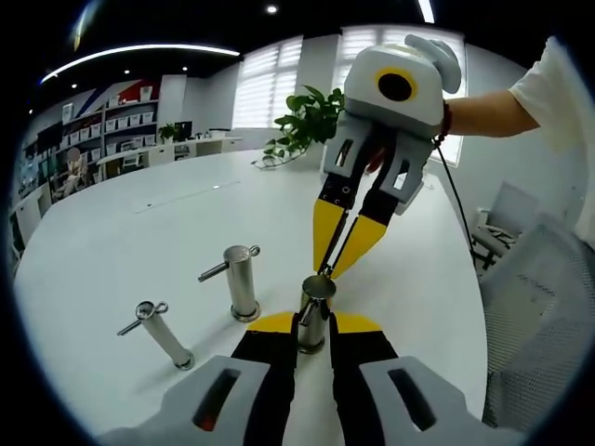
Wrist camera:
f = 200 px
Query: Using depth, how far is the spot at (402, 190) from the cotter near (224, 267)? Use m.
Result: 0.13 m
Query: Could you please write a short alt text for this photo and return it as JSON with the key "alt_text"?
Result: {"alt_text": "Fisheye view of two yellow-tipped grippers working at a metal pin on a white table, with two more metal pins nearby."}
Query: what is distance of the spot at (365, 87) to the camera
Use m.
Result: 0.10 m
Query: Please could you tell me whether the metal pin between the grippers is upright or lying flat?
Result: Upright.
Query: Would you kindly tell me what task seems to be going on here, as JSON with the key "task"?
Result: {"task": "Using two grippers to handle a metal pin and the small fastener through it"}
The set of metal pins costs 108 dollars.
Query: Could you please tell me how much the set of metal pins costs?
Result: The set of metal pins costs 108 dollars.
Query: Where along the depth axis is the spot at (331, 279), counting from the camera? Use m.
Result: 0.12 m
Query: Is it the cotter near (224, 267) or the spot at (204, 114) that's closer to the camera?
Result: the cotter near (224, 267)
